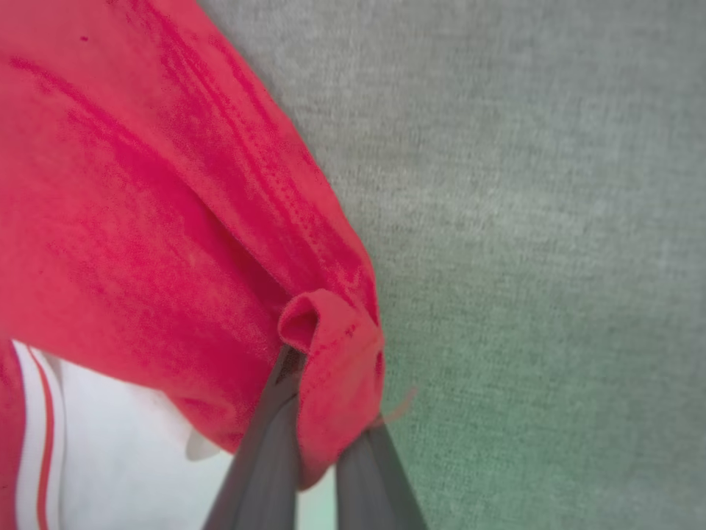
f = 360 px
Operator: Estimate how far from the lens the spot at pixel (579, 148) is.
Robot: I'd say 3.8 in.
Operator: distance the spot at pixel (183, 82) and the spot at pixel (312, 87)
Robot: Just about 1.5 in.
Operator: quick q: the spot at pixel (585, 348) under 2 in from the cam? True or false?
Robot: false
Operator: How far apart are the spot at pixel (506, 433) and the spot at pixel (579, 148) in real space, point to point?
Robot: Best guess: 3.0 in.
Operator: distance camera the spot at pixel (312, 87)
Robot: Roughly 3.9 in from the viewpoint.
